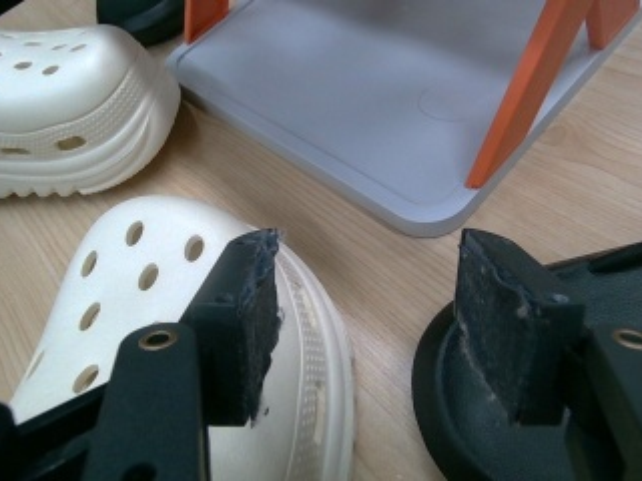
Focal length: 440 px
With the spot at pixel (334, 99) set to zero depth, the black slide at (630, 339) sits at -185 mm.
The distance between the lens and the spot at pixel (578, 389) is 68 mm.
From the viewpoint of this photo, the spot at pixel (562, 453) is 124 mm away.
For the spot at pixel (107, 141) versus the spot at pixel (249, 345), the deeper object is the spot at pixel (107, 141).
